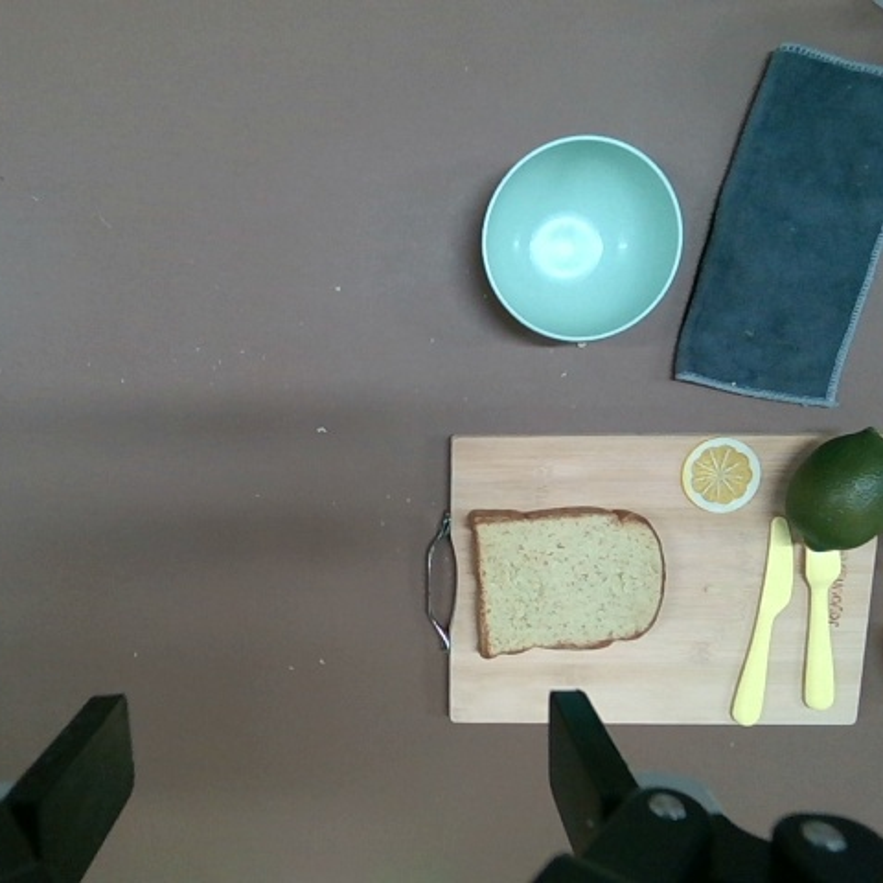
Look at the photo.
Vertical direction in the photo, the mint-green bowl at 582,229 to the slice: down.
Relative to the mint-green bowl at 582,229, the wooden cutting board at 672,676 is, in the camera's directions, 0.088 meters right, 0.342 meters down and 0.056 meters forward.
